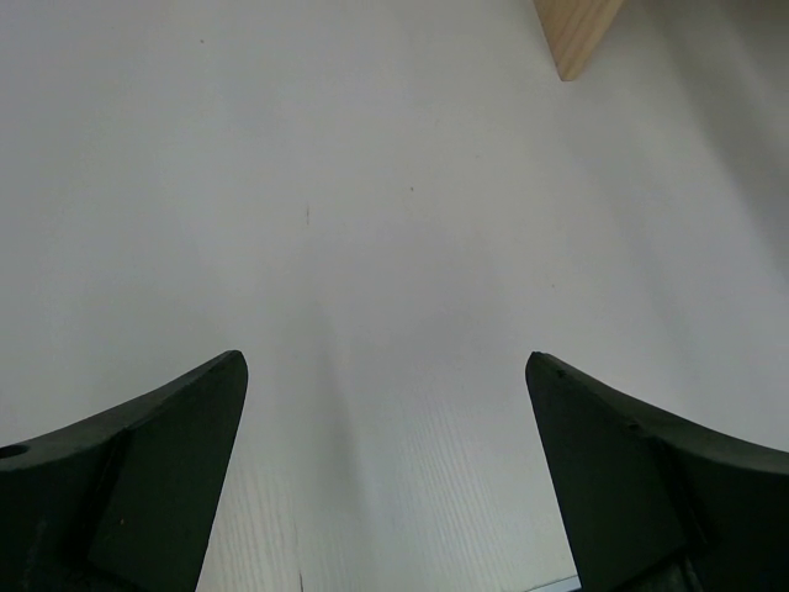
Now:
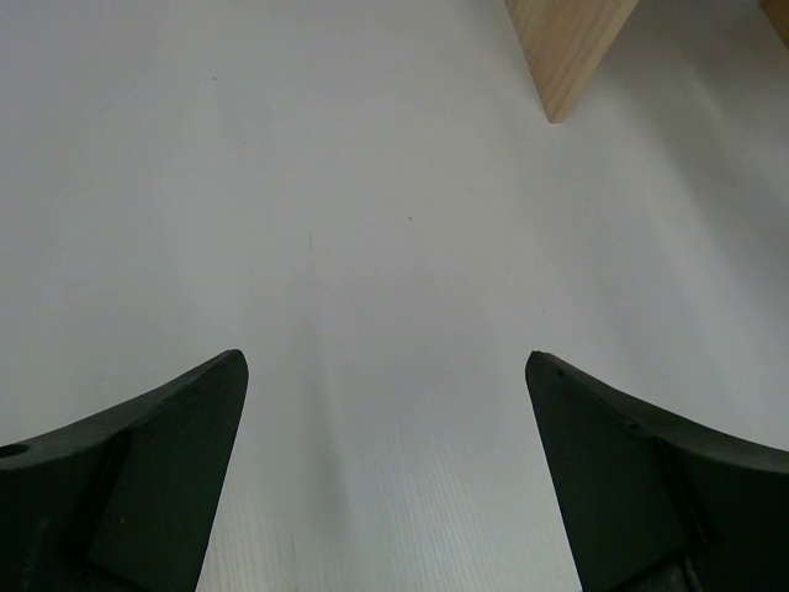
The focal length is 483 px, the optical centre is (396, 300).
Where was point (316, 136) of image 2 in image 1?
[312, 102]
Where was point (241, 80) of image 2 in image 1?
[230, 43]
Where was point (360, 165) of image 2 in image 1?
[359, 133]
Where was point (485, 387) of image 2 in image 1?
[491, 366]
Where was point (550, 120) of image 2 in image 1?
[562, 78]
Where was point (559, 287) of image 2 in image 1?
[569, 260]
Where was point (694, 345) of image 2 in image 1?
[712, 319]
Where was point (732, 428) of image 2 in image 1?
[749, 405]
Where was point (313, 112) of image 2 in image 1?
[309, 76]
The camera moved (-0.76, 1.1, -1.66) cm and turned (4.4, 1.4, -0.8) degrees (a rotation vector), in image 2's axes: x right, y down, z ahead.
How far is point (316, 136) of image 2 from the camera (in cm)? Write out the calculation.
Same point in image 1: (312, 102)
Lens distortion: small
With the camera's turn undone = (312, 102) rotated by (-4.4, -1.4, 0.8) degrees = (305, 142)
Shift in x = 305 - 316 = -11 px
Pixels from centre = 305 - 396 = -91 px
Depth = (focal length * move right - pixels from centre * move ahead) / shift = (483 * (-0.76) - (-91) * (-1.66)) / (-11) = (-367.08 - 151.06) / (-11) = -518.14 / (-11) = 47.1 cm
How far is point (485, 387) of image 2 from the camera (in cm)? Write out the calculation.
Same point in image 1: (491, 366)
Lens distortion: small
With the camera's turn undone = (491, 366) rotated by (-4.4, -1.4, 0.8) degrees = (479, 405)
Shift in y = 405 - 387 = 18 px
Pixels from centre = 405 - 300 = 105 px
Depth = (focal length * move down - pixels from centre * move ahead) / shift = (483 * 1.1 - 105 * (-1.66)) / 18 = (531.3 - (-174.3)) / 18 = 705.6 / 18 = 39.2 cm
